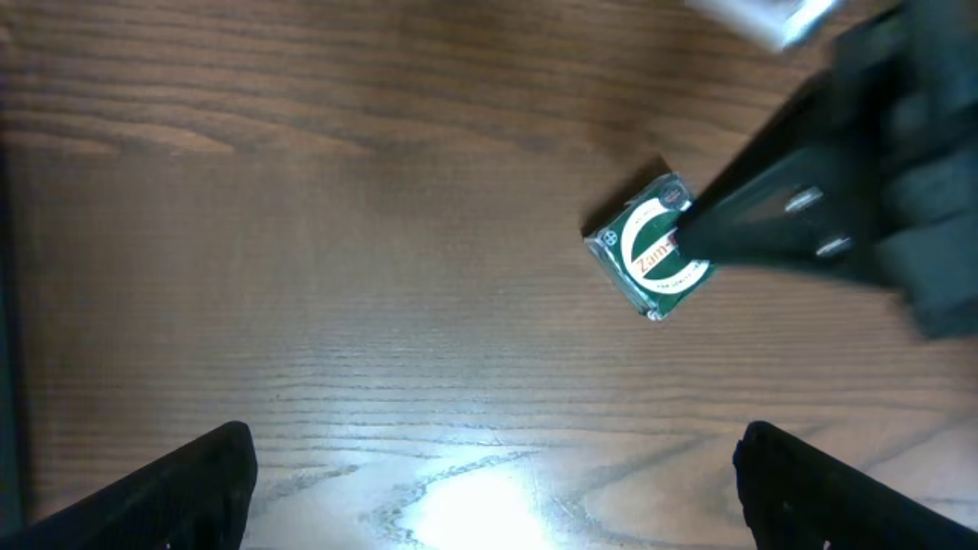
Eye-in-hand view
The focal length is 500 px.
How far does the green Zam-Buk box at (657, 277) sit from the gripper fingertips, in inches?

Looks like 8.5 inches.

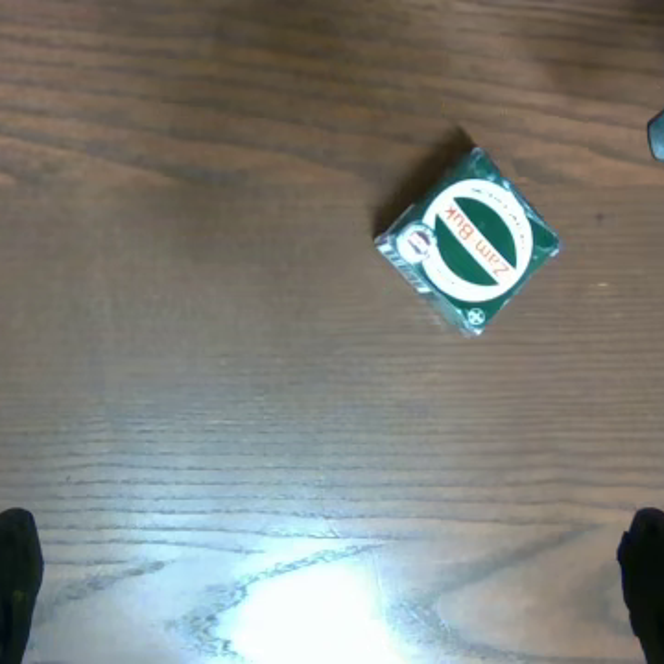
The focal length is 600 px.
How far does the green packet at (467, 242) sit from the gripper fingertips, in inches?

Looks like 8.1 inches.

